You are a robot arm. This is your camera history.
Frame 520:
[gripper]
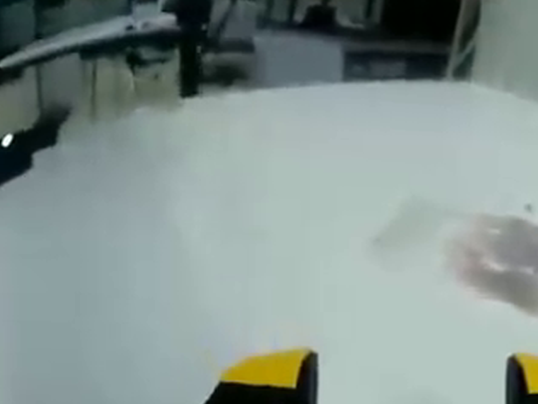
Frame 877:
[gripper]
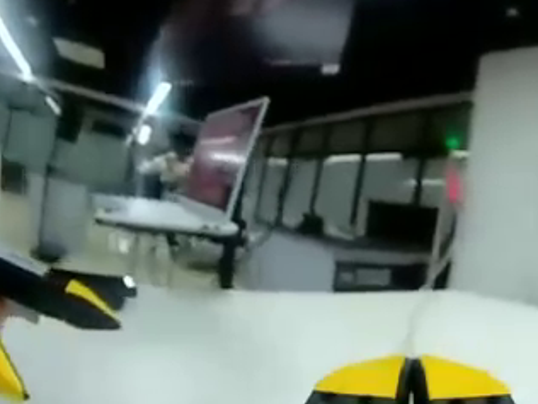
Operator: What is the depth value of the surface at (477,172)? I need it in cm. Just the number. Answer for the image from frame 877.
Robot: 254.5
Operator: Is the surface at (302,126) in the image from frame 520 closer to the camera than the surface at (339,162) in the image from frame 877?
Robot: Yep
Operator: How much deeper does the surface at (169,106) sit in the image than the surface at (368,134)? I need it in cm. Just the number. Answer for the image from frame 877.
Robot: 80.9
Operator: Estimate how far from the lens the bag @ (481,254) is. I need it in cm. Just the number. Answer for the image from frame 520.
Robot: 21.2
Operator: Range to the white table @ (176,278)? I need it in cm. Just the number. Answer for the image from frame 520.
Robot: 21.7
